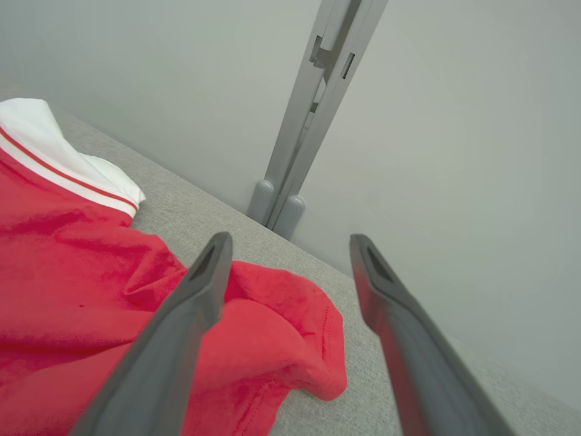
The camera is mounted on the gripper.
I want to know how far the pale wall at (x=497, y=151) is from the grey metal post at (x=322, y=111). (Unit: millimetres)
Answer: 259 mm.
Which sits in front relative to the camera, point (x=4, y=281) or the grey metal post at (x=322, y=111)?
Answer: Point (x=4, y=281).
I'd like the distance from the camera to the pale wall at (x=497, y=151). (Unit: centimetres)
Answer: 42.7 cm.
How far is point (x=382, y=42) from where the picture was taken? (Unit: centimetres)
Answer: 40.8 cm.
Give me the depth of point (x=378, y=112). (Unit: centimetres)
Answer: 45.7 cm.
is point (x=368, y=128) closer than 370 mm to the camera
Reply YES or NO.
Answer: NO.
